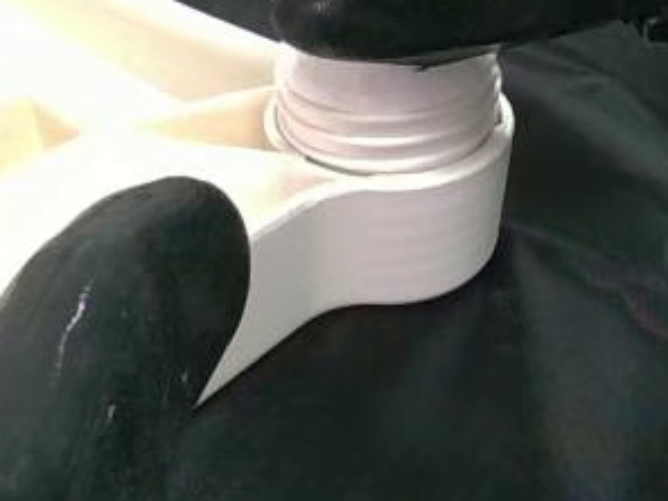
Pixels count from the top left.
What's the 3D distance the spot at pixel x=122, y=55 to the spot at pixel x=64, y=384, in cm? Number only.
20
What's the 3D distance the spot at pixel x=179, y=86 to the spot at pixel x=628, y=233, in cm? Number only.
12
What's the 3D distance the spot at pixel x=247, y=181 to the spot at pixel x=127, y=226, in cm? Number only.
10
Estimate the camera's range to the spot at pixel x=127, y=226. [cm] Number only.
8
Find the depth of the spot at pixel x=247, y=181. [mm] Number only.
187
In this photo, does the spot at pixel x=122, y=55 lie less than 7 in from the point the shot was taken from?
No.
